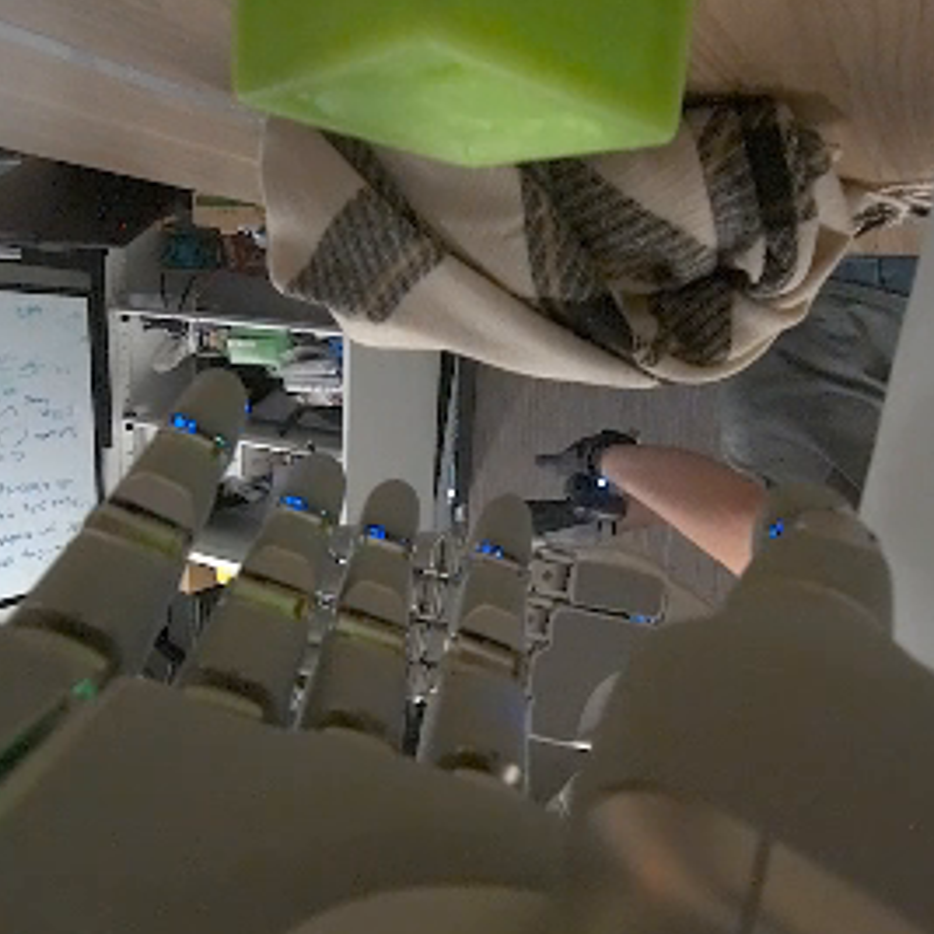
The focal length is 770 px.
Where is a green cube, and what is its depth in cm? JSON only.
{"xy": [463, 22], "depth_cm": 9.9}
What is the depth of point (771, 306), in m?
0.346
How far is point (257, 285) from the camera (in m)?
1.847
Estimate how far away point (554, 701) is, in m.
0.357
